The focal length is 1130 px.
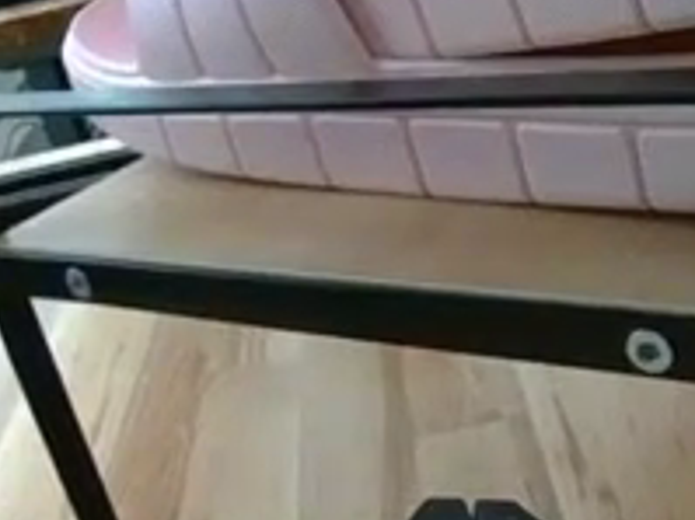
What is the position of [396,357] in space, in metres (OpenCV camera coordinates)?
(0.022, 0.044, 0.502)

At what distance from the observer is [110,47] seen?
0.294 m

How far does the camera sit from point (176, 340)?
0.570 m

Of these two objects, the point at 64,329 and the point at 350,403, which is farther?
the point at 64,329

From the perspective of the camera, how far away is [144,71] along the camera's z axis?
0.903 feet

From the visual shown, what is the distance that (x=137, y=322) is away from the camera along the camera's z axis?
598 millimetres

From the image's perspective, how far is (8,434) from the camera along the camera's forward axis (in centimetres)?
51.3

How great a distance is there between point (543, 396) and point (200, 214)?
0.231m

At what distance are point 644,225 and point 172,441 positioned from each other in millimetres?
319

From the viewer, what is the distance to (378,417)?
460 millimetres

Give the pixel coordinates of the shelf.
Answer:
[413, 280]

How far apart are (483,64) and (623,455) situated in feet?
0.766

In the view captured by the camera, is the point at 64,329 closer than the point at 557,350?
No

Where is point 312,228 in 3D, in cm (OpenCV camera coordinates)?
(-0.7, -0.6, 23.1)

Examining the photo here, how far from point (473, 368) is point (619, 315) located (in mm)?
310

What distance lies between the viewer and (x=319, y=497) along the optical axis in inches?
16.37

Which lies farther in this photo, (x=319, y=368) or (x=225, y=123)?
(x=319, y=368)

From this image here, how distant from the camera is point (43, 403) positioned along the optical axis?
28.8 centimetres
